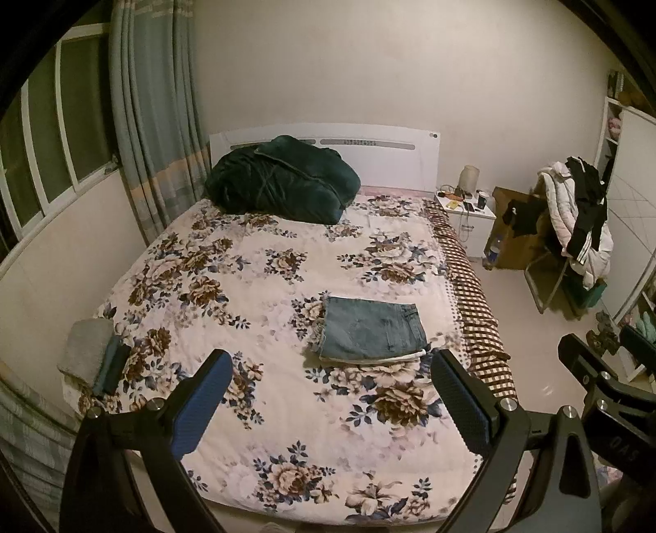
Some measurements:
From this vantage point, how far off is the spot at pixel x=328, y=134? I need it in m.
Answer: 1.699 m
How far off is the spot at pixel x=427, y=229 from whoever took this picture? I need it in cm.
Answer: 136.6 cm
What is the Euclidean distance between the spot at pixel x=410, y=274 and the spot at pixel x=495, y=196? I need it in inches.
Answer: 60.2 in
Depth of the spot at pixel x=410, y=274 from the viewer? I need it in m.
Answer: 1.062 m
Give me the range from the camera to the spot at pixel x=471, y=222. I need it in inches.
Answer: 66.6 in
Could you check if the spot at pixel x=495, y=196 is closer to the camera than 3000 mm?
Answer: yes
